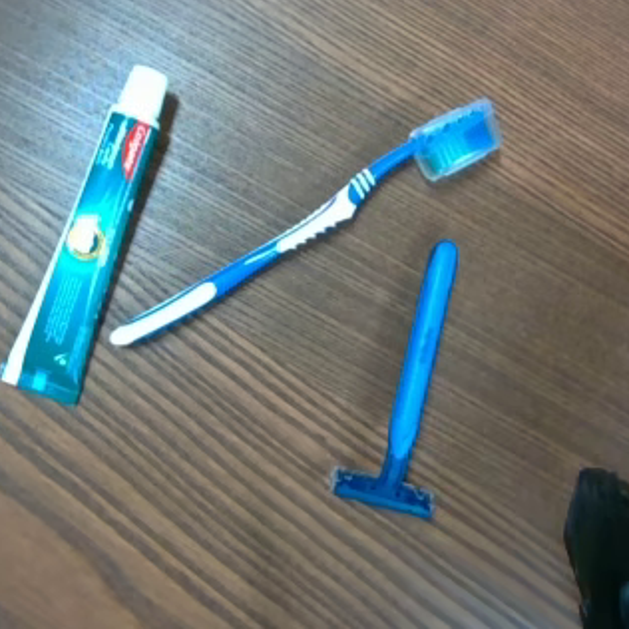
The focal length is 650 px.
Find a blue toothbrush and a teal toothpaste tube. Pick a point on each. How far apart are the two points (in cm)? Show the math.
Blue toothbrush: pixel (452, 142), depth ≈ 27.2 cm
Teal toothpaste tube: pixel (42, 369), depth ≈ 27.2 cm
Offset in the image plane ≈ 19.8 cm
Depth offset = 27.2 − 27.2 = 0.0 cm
Total distance = √(offset in the image plane² + depth offset²) = √(19.8² + 0.0²) = 19.8 cm
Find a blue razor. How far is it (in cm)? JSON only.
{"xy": [383, 490], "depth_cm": 26.0}
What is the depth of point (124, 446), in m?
0.275
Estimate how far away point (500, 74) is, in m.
0.286
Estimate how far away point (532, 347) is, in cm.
27.6
